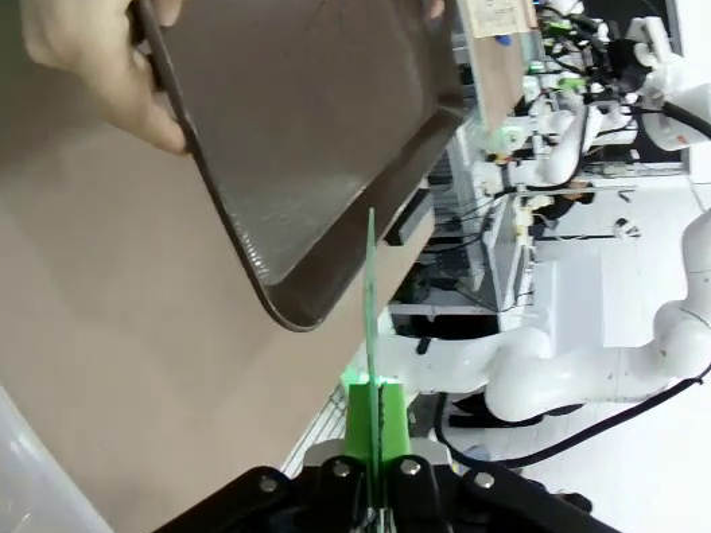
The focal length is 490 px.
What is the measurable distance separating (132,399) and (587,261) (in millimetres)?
2312

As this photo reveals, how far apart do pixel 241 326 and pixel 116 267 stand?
176 mm

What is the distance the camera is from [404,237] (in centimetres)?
81.6

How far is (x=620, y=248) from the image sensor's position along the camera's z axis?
3.801 m

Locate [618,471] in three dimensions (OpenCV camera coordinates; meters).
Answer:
(1.466, 1.161, 2.285)

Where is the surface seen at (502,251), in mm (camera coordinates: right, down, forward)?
(662, -70, 2122)

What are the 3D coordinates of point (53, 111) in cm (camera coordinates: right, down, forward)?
(-24.4, -12.3, 32.4)

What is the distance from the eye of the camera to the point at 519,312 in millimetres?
2312

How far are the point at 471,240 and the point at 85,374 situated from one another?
1.765m

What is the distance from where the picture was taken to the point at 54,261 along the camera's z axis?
33.2cm

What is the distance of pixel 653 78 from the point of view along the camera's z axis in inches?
24.56

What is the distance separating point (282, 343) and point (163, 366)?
0.188 m

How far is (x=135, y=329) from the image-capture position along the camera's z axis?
15.90 inches

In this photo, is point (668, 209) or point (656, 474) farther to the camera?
point (668, 209)

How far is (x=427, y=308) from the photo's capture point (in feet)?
7.741

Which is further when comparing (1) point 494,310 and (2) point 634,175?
(2) point 634,175

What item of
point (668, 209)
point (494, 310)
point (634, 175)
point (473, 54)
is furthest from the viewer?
point (634, 175)

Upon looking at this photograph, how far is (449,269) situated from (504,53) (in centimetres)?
101.5

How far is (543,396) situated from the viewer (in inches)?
32.30

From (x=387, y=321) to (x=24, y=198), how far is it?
932mm

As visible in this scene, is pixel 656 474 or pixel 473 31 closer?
pixel 473 31

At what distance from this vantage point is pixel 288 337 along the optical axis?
0.607 metres

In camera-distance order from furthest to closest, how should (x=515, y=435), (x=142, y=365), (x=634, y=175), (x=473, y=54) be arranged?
(x=634, y=175), (x=515, y=435), (x=473, y=54), (x=142, y=365)
